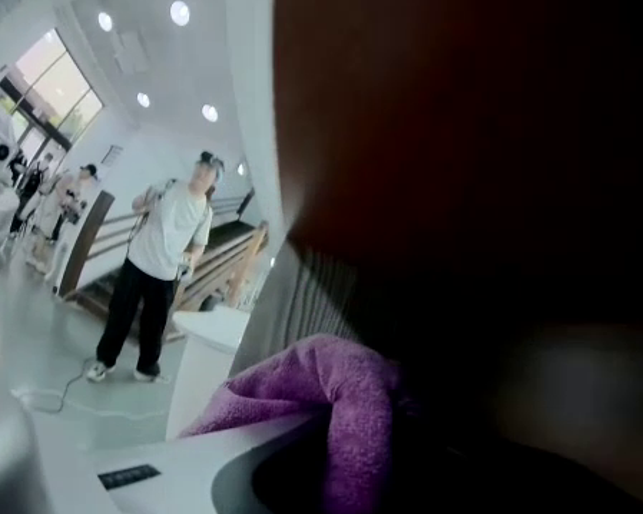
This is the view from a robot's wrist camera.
Input: Where along the depth axis is the point at (219, 355), counting from the camera?
Output: about 71.3 cm
Input: Depth of the point at (257, 156) from the viewer?
Output: about 247.1 cm
Input: Okay, how far behind the point at (259, 388) does the point at (328, 287) sit?
Output: about 2.3 cm
